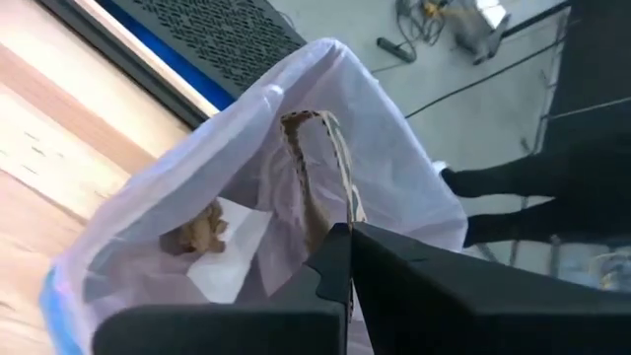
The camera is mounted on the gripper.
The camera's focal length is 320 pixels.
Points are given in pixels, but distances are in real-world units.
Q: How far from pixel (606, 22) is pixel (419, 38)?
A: Around 194.7 cm, point to point.
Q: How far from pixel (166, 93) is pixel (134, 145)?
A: Around 7.1 cm, point to point.
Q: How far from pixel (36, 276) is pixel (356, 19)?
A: Around 184.5 cm, point to point.
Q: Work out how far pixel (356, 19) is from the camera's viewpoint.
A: It's roughly 177.5 cm from the lens.
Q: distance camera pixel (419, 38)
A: Close to 210.5 cm.
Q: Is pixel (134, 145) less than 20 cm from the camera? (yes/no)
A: no
